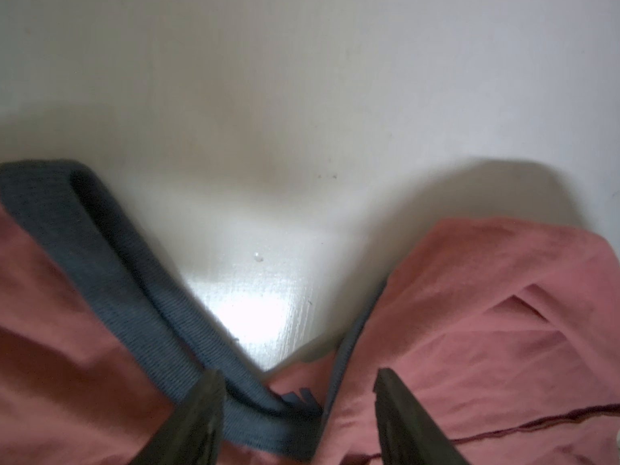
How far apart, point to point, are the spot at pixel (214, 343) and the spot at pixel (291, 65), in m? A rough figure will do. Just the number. 0.11
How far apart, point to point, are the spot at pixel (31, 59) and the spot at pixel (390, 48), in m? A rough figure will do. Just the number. 0.12
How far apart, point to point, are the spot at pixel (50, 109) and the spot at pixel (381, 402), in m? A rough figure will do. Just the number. 0.14
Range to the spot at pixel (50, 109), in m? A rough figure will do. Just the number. 0.08
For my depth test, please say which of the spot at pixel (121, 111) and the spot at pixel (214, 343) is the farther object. spot at pixel (214, 343)
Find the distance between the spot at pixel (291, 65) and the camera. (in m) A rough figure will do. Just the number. 0.10
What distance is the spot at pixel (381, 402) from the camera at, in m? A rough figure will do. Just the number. 0.09
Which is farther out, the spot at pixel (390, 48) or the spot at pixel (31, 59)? spot at pixel (390, 48)
